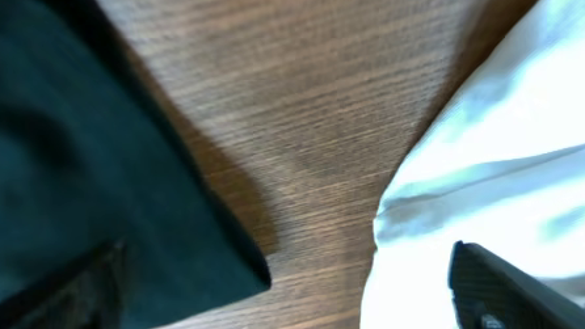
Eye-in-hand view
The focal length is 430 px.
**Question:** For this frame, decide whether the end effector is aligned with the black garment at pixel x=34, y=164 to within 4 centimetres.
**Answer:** nope

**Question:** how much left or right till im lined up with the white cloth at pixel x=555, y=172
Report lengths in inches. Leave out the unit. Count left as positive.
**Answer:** -3.2

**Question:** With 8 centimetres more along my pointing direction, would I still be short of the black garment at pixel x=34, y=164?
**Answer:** nope

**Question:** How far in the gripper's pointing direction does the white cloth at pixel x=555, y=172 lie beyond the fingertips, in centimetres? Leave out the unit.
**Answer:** 3.7

